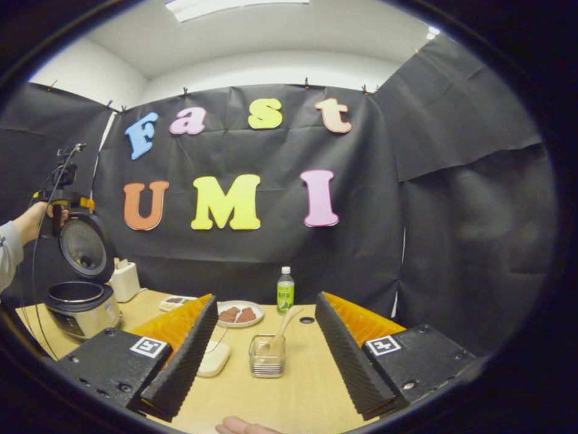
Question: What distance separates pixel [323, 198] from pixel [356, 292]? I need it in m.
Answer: 0.585

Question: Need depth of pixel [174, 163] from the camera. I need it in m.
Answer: 0.943

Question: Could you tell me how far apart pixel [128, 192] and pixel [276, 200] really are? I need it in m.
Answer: 0.897

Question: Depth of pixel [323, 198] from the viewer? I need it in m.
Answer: 0.971

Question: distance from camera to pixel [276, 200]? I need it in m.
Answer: 0.973

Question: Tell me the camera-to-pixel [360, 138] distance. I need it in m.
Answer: 0.988

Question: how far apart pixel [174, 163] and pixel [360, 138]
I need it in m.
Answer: 1.066

